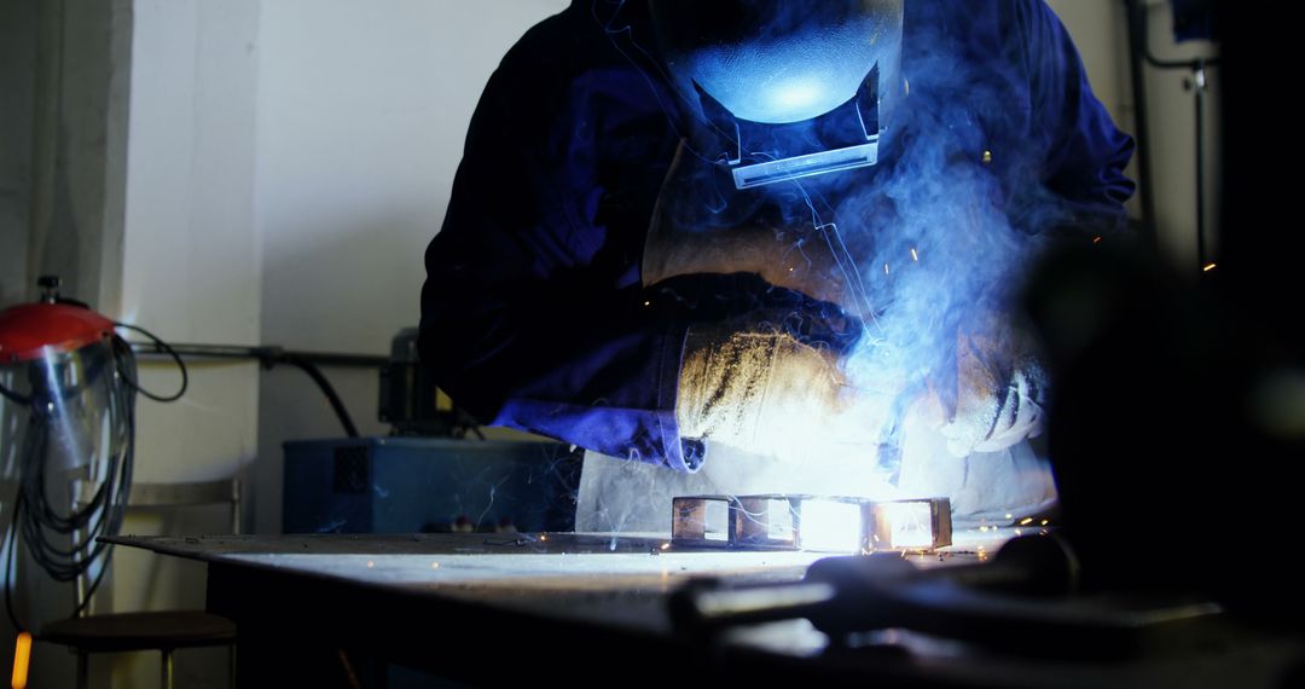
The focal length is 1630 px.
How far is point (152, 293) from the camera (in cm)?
229.0
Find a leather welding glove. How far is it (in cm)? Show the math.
Position in the image: (755, 359)
Edge pixels: (654, 285), (831, 416)
Size in pixels = √((831 - 654)² + (416 - 285)²) = 220 px
Physical size ≈ 18.9 cm
Depth = focal length · physical size / size in pixels = 1630 · 18.9 / 220 = 140.0 cm
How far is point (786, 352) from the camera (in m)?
1.37
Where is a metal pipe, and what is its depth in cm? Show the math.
Position in the image: (274, 360)
Edge pixels: (133, 342), (384, 365)
Size in pixels = √((384 - 133)² + (365 - 342)²) = 252 px
Physical size ≈ 37.0 cm
Depth = focal length · physical size / size in pixels = 1630 · 37.0 / 252 = 239.3 cm
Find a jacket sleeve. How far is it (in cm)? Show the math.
Position in the image: (557, 255)
Edge pixels: (550, 19), (566, 439)
Size in pixels = √((566 - 550)² + (439 - 19)²) = 420 px
Physical size ≈ 40.8 cm
Depth = focal length · physical size / size in pixels = 1630 · 40.8 / 420 = 158.3 cm
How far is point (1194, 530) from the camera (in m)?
0.87
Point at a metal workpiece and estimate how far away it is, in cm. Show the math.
Position in the image: (810, 522)
Edge pixels: (671, 520), (950, 525)
Size in pixels = √((950 - 671)² + (525 - 520)²) = 279 px
Physical size ≈ 22.2 cm
Depth = focal length · physical size / size in pixels = 1630 · 22.2 / 279 = 129.7 cm
